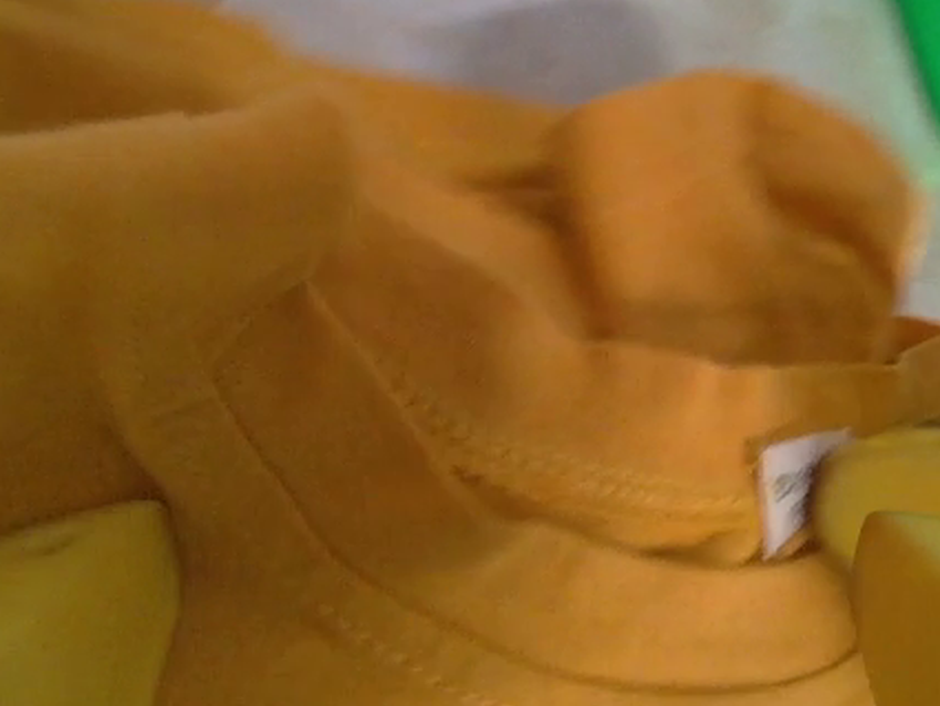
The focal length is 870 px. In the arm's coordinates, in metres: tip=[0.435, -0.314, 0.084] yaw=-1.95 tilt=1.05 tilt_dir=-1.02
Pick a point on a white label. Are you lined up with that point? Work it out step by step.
White label: pixel (788, 461)
Where the gripper would land if it went straight down: (413, 548)
Offset right in the image ~ 0.070 m
Offset up in the image ~ 0.013 m
Image right, in the arm's axes = (cos(yaw), sin(yaw)) = (cos(-1.95), sin(-1.95)) = (-0.370, -0.929)
Image up, in the arm's axes = (-sin(yaw), cos(yaw)) = (0.929, -0.370)
Move = offset right * image right + offset up * image up = 0.070 * (-0.370, -0.929) + 0.013 * (0.929, -0.370) = (-0.014, -0.070) m
Goal = tip + move = (0.435, -0.314) + (-0.014, -0.070) = (0.421, -0.384) m
Distance to move = sqrt((-0.014)**2 + (-0.070)**2) = 0.071 m
Lined up (within 0.02 m)? 0.071 >= 0.02, so no
